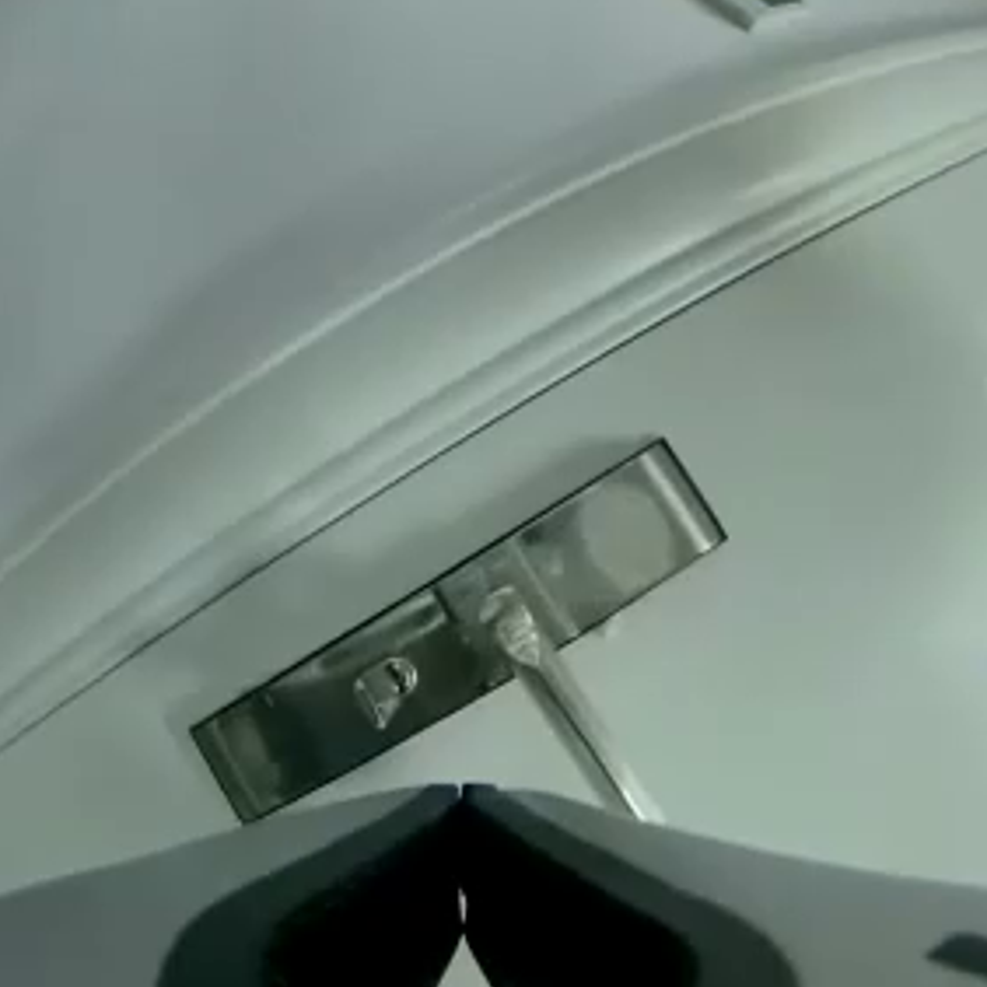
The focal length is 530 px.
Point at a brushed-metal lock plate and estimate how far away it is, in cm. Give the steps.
Pixel: (614, 540)
Endpoints: (427, 586), (490, 687)
Span in the image = √((490 - 427)² + (687 - 586)²) = 119 px
Real span ≈ 6.4 cm
Depth = focal length · real span / span in the image = 530 · 6.4 / 119 = 28.5 cm
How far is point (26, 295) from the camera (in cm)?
32.9
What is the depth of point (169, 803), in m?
0.29
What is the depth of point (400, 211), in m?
0.31
